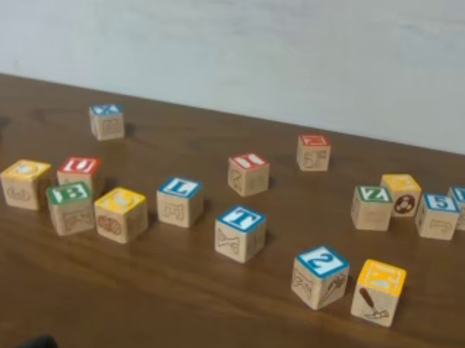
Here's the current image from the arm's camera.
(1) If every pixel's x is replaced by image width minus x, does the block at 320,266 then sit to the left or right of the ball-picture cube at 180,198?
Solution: left
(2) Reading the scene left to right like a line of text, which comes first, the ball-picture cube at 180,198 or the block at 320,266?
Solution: the ball-picture cube
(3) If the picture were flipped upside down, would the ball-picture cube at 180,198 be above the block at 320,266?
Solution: no
